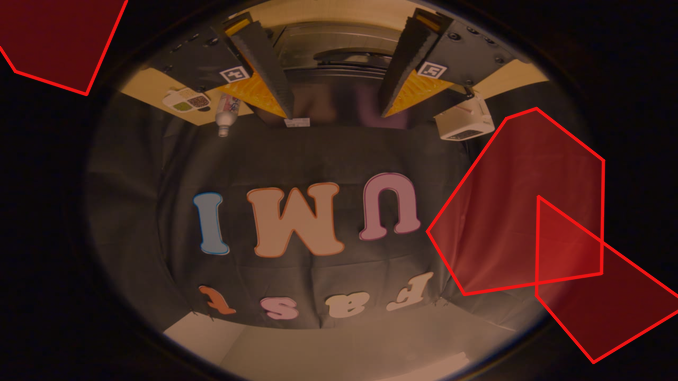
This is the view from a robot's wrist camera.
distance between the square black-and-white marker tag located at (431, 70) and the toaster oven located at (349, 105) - 21.8 cm
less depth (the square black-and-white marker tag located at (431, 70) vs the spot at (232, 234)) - The square black-and-white marker tag located at (431, 70)
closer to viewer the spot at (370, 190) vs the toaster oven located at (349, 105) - The toaster oven located at (349, 105)
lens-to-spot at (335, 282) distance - 64.9 cm
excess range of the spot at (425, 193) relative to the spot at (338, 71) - 56.0 cm
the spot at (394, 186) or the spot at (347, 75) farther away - The spot at (394, 186)
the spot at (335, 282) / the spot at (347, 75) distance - 80.6 cm
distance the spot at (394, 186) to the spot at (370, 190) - 11.3 cm
